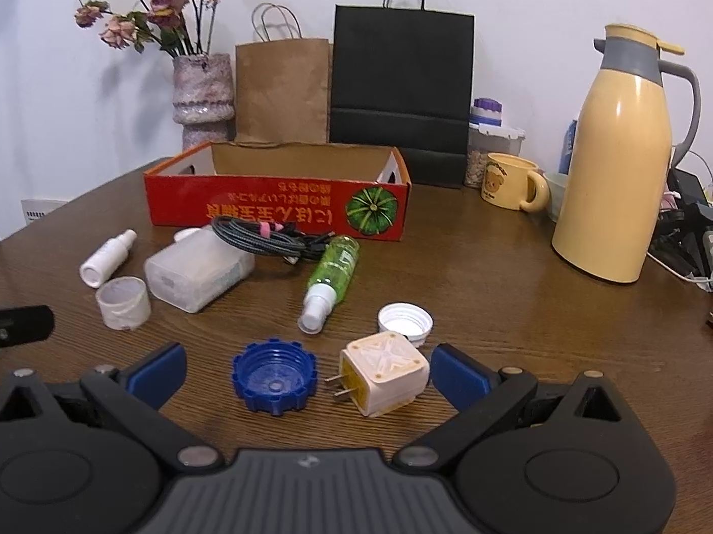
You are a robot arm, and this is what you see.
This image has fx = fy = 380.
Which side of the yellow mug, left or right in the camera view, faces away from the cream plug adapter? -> right
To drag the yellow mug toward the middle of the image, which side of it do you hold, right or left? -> left
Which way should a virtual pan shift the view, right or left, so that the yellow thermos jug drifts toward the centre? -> right
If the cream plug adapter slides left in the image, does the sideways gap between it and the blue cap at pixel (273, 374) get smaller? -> yes
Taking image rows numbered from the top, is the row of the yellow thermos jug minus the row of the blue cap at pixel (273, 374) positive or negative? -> negative
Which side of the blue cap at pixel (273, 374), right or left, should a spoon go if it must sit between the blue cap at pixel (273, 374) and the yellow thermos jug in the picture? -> right
